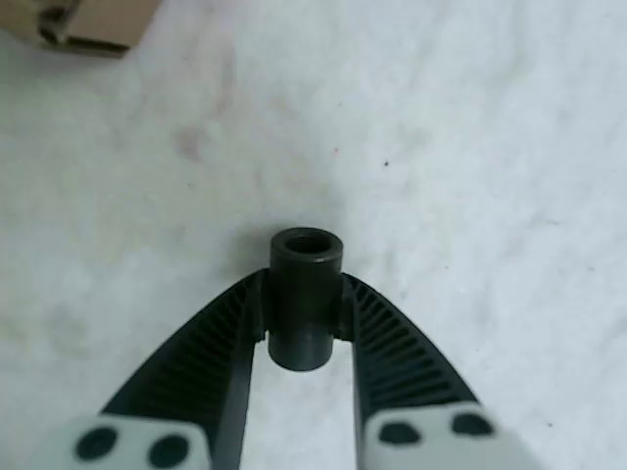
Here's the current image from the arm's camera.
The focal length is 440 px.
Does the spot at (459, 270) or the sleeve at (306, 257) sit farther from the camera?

The spot at (459, 270)

